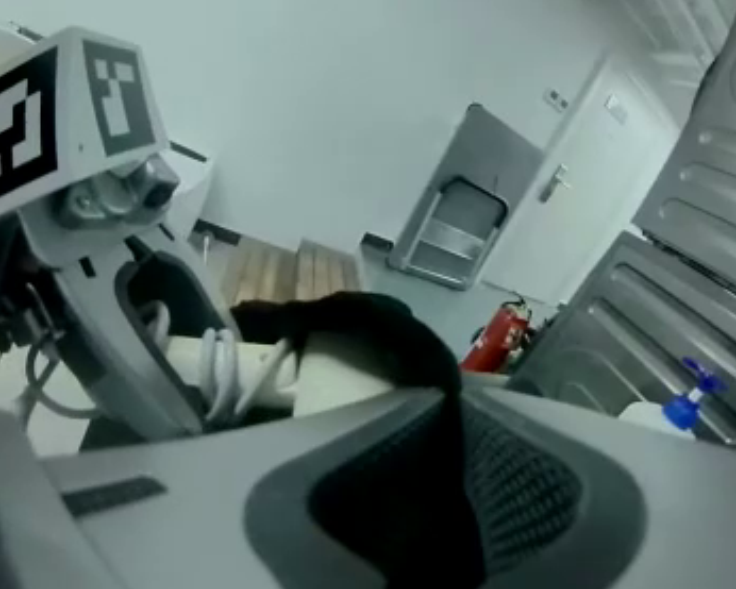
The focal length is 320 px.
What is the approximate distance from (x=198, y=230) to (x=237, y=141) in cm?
58.6

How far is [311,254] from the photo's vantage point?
78.01 inches

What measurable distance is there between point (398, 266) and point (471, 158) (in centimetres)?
80.7

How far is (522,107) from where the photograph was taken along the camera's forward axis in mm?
1695

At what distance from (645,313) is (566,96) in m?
2.01

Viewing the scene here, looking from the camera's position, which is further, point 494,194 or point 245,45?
point 494,194

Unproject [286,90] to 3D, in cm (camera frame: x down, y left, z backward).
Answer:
(-106.9, 49.4, -154.2)

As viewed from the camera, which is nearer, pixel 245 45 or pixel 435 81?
pixel 245 45

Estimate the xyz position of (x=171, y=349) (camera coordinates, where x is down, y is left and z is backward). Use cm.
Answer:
(3.2, 10.5, -17.0)

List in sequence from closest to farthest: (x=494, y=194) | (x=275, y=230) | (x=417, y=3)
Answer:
(x=417, y=3)
(x=494, y=194)
(x=275, y=230)

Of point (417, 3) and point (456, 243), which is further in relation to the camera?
point (456, 243)

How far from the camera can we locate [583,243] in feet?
7.96

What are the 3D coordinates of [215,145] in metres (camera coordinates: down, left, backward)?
(-0.788, 0.890, -1.671)

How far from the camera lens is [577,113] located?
5.666 feet

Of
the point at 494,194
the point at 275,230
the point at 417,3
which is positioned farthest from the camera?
the point at 275,230

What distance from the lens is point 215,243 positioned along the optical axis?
6.125ft

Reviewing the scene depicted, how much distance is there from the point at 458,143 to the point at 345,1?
3.325 ft

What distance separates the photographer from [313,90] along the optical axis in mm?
1558

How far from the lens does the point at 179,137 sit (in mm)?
1617

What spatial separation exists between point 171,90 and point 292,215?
0.99 m

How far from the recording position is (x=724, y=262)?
0.35m

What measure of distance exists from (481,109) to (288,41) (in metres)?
1.13

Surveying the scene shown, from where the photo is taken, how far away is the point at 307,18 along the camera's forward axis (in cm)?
132.7
